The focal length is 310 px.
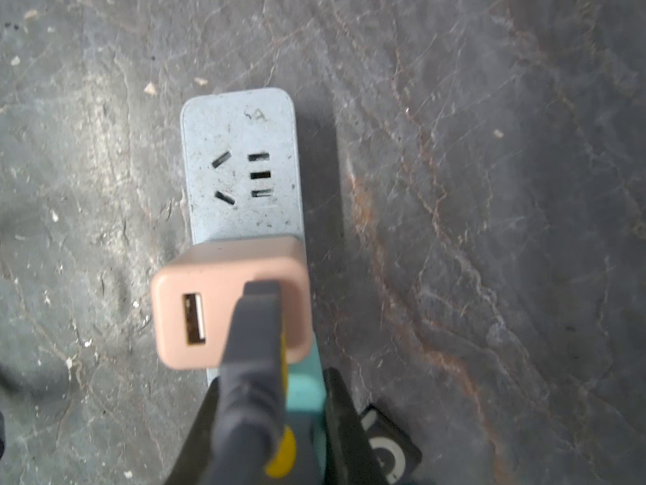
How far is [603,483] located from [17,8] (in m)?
0.346

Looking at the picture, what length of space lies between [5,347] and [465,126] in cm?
24.8

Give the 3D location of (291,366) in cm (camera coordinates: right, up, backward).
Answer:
(-0.9, -3.0, -8.2)

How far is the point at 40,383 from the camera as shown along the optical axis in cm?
14.4

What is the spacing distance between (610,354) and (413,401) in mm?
89

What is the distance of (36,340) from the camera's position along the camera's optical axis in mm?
141

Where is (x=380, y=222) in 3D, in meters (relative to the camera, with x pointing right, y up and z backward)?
(0.025, 0.009, -0.149)

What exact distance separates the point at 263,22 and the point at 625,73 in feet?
0.503

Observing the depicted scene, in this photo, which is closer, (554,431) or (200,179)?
(200,179)

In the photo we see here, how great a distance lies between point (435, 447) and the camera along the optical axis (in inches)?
6.65

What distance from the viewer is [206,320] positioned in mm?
76

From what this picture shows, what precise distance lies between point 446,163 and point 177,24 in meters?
0.134

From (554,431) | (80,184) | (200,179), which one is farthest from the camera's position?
(554,431)

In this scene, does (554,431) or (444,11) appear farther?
(554,431)

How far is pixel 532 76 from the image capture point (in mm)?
147

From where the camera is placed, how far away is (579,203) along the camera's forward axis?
0.157 m

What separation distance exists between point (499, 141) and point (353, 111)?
64 mm

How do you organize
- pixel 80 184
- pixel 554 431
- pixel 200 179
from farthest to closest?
pixel 554 431
pixel 80 184
pixel 200 179

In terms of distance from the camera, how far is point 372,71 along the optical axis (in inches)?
5.47

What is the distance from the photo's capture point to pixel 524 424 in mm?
171

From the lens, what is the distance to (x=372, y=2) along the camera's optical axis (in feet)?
0.442

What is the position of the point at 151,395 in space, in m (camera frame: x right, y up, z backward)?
(-0.089, -0.074, -0.151)

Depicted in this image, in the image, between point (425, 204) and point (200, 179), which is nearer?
point (200, 179)
